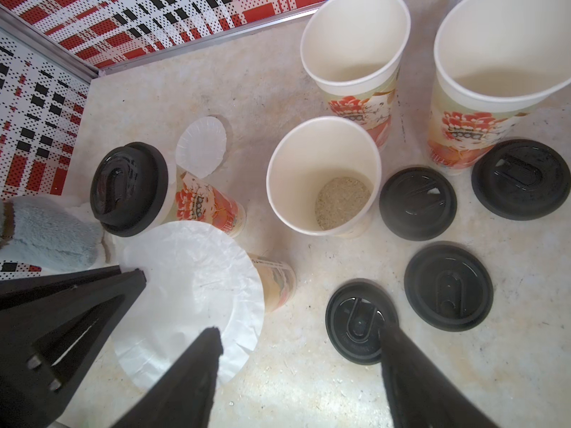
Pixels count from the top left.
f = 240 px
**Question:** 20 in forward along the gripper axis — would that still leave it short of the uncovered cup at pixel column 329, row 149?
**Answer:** No

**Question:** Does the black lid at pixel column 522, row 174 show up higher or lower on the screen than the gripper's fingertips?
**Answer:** In the image, the black lid at pixel column 522, row 174 appears higher than the gripper's fingertips.

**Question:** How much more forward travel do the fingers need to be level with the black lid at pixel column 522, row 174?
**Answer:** That'd be 19.7 cm.

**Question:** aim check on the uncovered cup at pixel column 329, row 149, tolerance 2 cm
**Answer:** No

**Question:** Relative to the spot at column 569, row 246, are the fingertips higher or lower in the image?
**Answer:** The fingertips are lower in the image.

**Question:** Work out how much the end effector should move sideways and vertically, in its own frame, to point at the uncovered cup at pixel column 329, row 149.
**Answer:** Move the gripper 2.8 cm right and 3.5 cm up.

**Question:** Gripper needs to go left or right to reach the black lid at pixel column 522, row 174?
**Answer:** Right, as far as I can tell.

